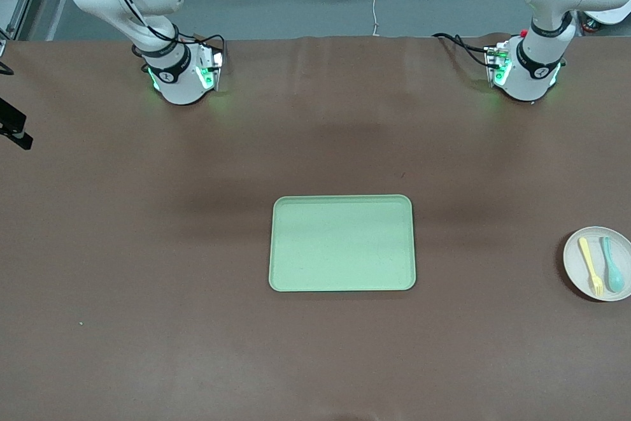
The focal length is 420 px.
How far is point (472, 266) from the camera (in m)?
1.105
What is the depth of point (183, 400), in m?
1.000
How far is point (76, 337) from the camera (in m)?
1.055
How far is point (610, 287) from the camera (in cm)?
107.1
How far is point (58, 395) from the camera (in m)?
1.008
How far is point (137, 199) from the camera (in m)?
1.193
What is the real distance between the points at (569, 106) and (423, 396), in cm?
95.9
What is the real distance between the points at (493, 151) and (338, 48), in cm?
60.0
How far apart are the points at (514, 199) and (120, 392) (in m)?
1.129
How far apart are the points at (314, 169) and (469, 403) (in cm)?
73.6
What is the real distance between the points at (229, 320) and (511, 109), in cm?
101.9
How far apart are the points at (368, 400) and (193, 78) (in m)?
1.027
